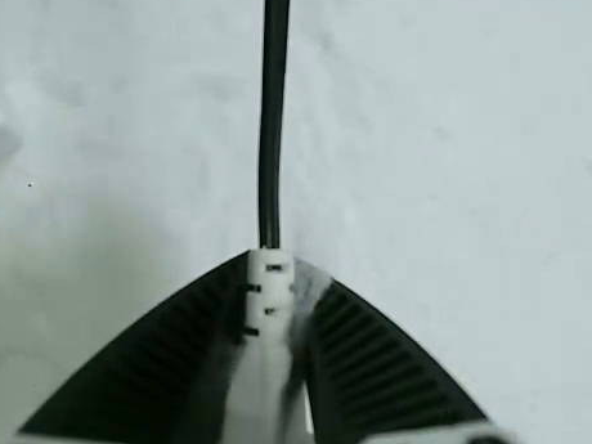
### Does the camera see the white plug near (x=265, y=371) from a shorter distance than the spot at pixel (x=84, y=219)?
Yes.

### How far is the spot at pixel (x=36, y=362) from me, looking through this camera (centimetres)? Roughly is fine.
18 cm.

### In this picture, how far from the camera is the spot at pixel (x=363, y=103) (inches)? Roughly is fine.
8 in.

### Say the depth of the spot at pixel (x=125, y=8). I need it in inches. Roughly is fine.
8 in.

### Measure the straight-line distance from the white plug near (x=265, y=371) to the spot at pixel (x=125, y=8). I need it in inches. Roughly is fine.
6 in.

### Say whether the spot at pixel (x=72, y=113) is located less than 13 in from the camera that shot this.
Yes.

